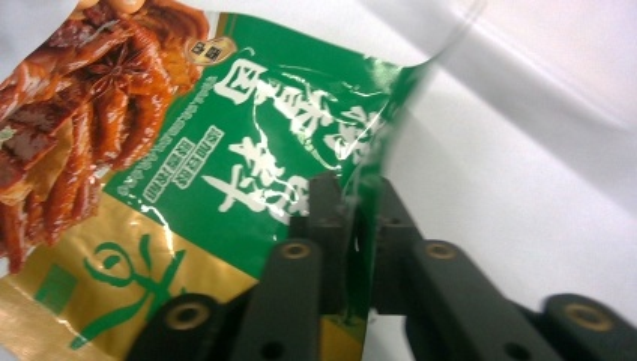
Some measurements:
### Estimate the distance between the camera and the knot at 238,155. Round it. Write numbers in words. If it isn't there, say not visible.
not visible

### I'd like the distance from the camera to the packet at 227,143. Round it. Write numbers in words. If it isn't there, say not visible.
thirteen centimetres

